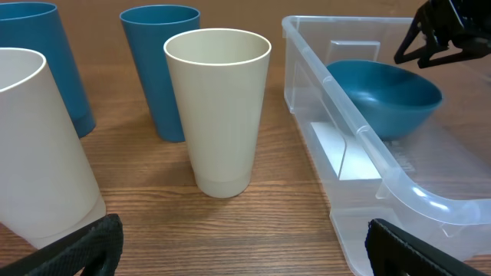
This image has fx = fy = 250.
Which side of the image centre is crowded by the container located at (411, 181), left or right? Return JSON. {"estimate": "right"}
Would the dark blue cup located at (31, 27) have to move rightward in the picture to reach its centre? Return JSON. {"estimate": "yes"}
